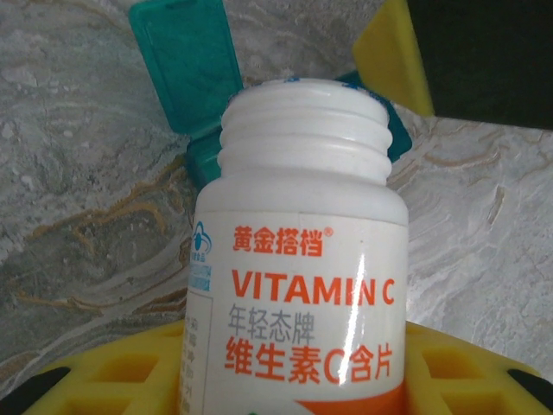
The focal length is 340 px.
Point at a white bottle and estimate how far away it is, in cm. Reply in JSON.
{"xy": [298, 280], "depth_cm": 5.5}
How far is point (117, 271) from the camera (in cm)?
11.9
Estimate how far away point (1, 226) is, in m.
0.111
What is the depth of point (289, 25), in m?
0.160
